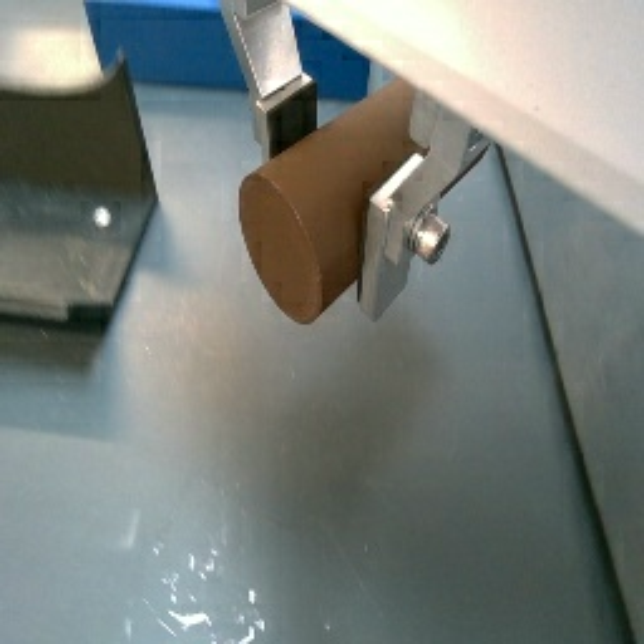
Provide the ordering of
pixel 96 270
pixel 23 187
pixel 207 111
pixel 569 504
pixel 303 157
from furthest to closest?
pixel 207 111, pixel 23 187, pixel 96 270, pixel 569 504, pixel 303 157

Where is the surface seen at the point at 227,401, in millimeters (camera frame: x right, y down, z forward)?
(-44, 30, 200)

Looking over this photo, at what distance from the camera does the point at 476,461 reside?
0.19m

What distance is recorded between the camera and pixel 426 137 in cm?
9.8

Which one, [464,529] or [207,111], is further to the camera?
[207,111]

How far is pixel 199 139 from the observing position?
0.30m

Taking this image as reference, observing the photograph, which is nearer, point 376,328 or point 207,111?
point 376,328

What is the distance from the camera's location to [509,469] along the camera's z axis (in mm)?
191

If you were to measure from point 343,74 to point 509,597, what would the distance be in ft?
0.98

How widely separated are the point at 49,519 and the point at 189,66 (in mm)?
276

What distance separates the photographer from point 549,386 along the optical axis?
0.21 m

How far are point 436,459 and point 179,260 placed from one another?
0.563 feet

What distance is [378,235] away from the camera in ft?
0.35

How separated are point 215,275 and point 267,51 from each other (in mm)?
129

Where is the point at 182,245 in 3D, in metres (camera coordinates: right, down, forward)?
(-0.084, -0.037, 0.249)

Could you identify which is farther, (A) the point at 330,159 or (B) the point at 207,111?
(B) the point at 207,111

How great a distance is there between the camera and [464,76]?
0.06 meters

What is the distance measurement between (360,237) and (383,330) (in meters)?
0.11

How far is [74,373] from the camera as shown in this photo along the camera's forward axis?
0.20 meters

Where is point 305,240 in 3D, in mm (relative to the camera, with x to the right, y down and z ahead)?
(-3, -18, 112)

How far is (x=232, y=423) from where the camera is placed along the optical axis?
19.4cm

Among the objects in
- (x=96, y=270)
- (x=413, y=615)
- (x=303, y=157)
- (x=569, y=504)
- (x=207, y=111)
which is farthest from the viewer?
(x=207, y=111)

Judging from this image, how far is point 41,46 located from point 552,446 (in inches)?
18.43
